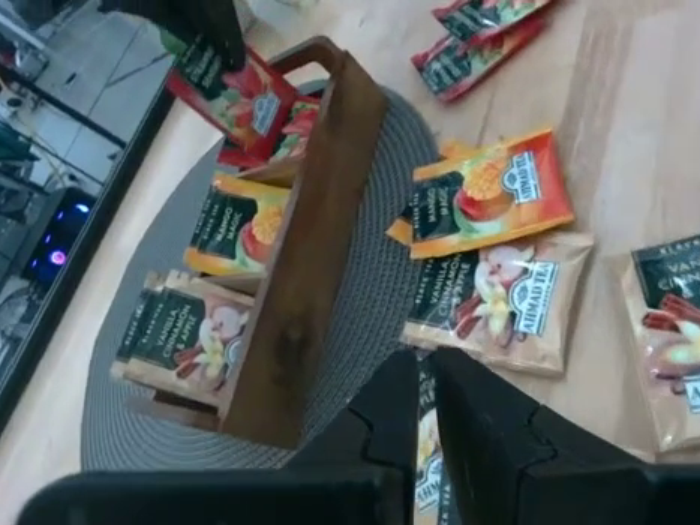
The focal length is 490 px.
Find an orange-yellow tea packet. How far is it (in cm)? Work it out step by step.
Location: (243, 209)
Opposite edges: (221, 275), (250, 182)
Size in the image = √((250 - 221)² + (275 - 182)²) = 97 px
Actual size ≈ 6.5 cm
Distance from the camera = focal length · actual size / size in the image = 490 · 6.5 / 97 = 32.8 cm
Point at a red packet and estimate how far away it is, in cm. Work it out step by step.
Location: (243, 99)
Opposite edges: (210, 122), (262, 60)
Size in the image = √((262 - 210)² + (122 - 60)²) = 81 px
Actual size ≈ 5.3 cm
Distance from the camera = focal length · actual size / size in the image = 490 · 5.3 / 81 = 32.1 cm
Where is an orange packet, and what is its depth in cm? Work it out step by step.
Location: (489, 200)
Opposite edges: (412, 216), (561, 176)
Size in the image = √((561 - 412)² + (216 - 176)²) = 154 px
Actual size ≈ 7.6 cm
Distance from the camera = focal length · actual size / size in the image = 490 · 7.6 / 154 = 24.2 cm
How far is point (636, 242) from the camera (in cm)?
19.6
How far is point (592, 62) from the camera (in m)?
0.246
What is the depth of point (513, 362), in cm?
20.4
